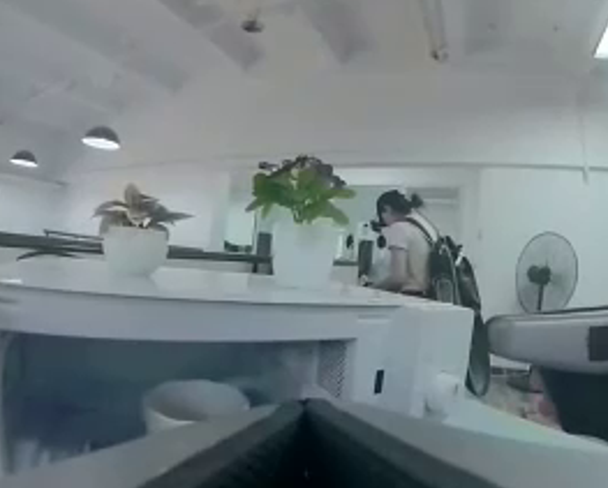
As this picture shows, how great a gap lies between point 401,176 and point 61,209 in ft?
17.038

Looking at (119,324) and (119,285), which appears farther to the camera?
(119,285)

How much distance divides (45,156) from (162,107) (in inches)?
86.62

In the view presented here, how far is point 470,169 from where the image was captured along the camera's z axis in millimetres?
3485

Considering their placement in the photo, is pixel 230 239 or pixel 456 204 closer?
pixel 456 204

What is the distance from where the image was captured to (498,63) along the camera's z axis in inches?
128.34

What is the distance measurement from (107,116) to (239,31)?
2.831m

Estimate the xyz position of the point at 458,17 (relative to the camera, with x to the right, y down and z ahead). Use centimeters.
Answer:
(149.7, -214.9, 278.5)

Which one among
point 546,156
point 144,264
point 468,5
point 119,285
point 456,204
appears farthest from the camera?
point 456,204

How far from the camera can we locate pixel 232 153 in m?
4.542

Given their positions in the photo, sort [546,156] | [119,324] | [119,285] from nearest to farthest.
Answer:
[119,324], [119,285], [546,156]

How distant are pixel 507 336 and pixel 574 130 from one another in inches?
159.39

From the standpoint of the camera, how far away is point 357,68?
154.76 inches

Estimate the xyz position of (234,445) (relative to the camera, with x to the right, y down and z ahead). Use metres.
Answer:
(-0.017, 0.050, 0.080)

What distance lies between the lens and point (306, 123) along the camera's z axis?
13.747 ft

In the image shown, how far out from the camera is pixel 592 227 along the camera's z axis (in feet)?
9.415

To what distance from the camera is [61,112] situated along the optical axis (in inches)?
184.40

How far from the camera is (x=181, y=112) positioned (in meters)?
4.825

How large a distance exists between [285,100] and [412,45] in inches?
67.85

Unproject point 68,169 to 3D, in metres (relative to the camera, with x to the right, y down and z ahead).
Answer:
(-3.864, -1.172, 4.961)

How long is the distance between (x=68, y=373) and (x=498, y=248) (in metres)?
3.704

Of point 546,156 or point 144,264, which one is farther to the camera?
point 546,156

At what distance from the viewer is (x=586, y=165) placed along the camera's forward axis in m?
2.916
